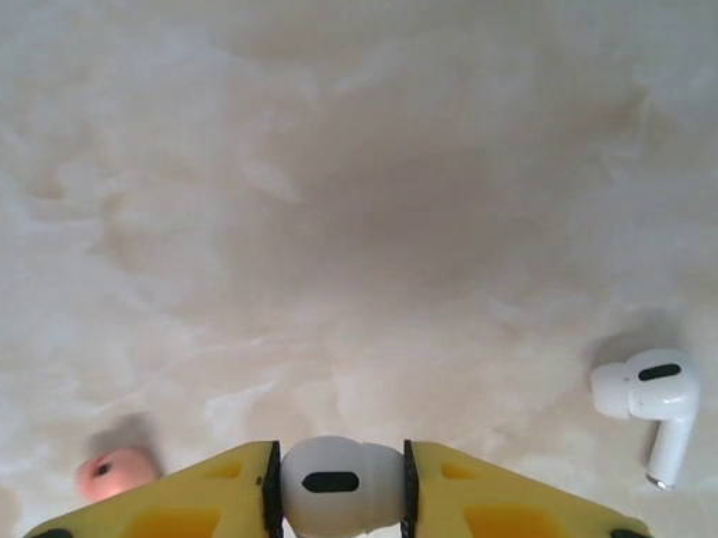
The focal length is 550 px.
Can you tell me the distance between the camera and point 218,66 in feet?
0.48

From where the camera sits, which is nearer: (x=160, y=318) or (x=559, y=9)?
(x=559, y=9)

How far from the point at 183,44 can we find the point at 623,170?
11.7cm

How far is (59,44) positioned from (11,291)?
0.240ft

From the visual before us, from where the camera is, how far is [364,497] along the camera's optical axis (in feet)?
0.27

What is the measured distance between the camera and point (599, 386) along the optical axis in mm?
129

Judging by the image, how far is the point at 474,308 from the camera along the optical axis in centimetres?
13.8

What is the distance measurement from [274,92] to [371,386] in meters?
0.08

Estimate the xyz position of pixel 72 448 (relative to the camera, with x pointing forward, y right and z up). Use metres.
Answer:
(0.160, -0.085, -0.053)

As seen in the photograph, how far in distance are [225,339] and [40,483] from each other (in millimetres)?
76

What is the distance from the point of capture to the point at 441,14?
13.5 cm

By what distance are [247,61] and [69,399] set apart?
0.360ft

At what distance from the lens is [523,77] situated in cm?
13.3

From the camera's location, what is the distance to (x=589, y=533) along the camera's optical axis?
63 millimetres

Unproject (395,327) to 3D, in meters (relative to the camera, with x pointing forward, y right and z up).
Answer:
(0.142, 0.009, -0.015)

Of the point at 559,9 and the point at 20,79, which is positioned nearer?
the point at 559,9

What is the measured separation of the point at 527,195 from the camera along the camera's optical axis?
13.5 cm

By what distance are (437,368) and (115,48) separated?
0.12 m

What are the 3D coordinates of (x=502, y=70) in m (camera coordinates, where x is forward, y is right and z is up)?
(0.134, 0.035, 0.048)

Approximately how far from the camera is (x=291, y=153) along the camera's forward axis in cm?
14.3

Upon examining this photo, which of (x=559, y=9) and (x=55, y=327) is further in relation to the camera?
(x=55, y=327)
